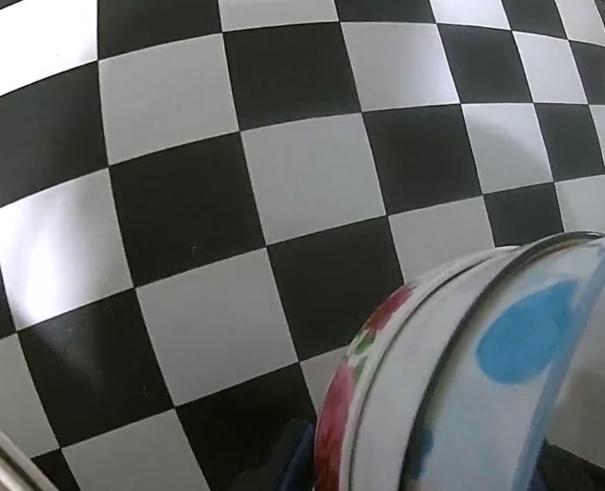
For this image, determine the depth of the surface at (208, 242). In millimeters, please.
135 mm

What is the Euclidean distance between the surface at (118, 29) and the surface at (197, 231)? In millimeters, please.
79 mm

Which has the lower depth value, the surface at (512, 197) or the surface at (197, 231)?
the surface at (197, 231)

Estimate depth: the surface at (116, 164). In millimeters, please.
129 mm

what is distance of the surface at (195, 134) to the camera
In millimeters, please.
136 mm

